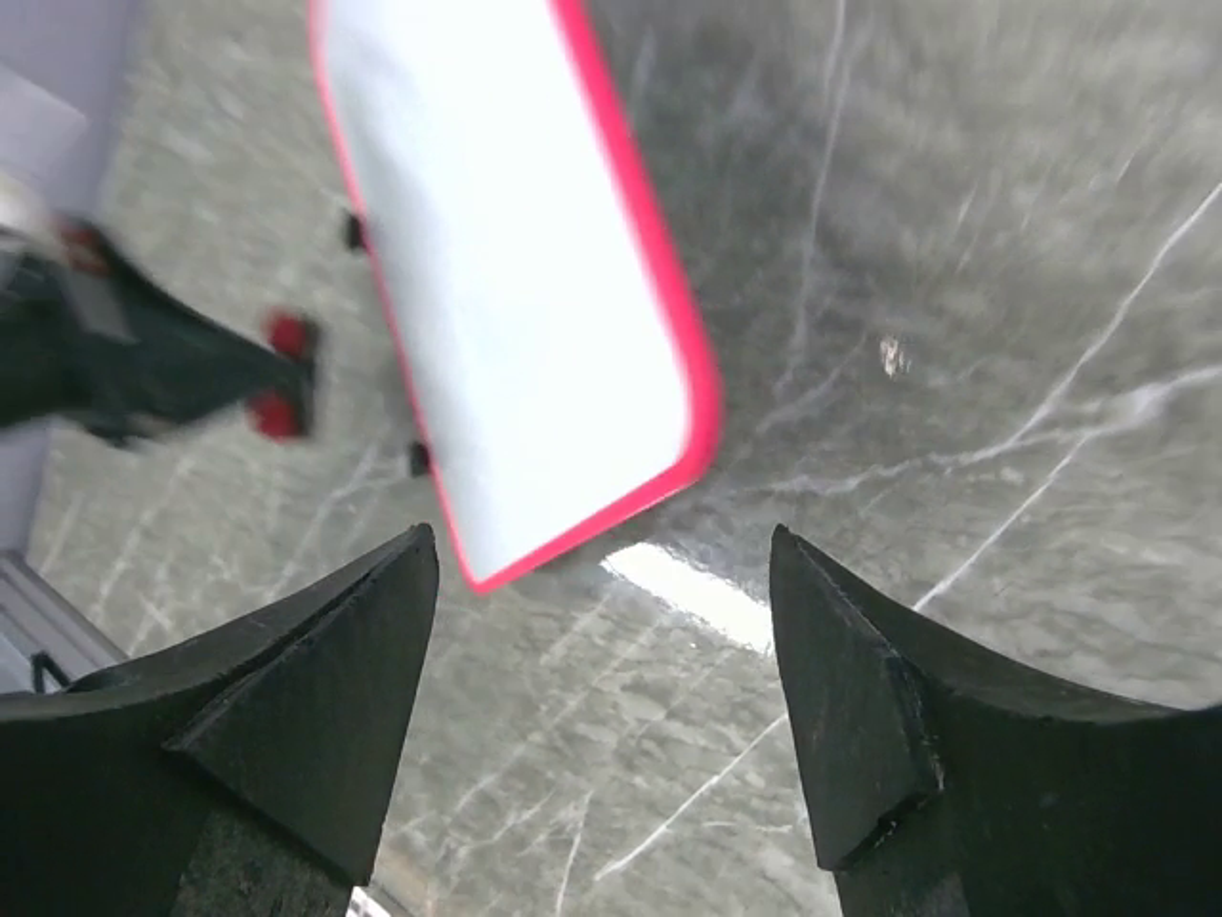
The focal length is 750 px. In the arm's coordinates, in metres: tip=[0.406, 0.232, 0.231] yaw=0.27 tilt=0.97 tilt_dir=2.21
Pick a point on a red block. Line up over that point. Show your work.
Red block: pixel (289, 339)
Spot straight below the gripper: (845, 496)
Gap right in the picture ~ -0.268 m
Gap up in the picture ~ 0.080 m
Picture right, in the arm's axes = (cos(yaw), sin(yaw)) = (cos(0.27), sin(0.27)) = (0.964, 0.267)
Picture up, in the arm's axes = (-sin(yaw), cos(yaw)) = (-0.267, 0.964)
Move = gap right * picture right + gap up * picture up = -0.268 * (0.964, 0.267) + 0.080 * (-0.267, 0.964) = (-0.280, 0.006) m
Goal = tip + move = (0.406, 0.232) + (-0.280, 0.006) = (0.126, 0.238) m
Distance to move = sqrt((-0.280)**2 + 0.006**2) = 0.280 m
Already lined up (within 0.02 m)? 0.280 >= 0.02, so no
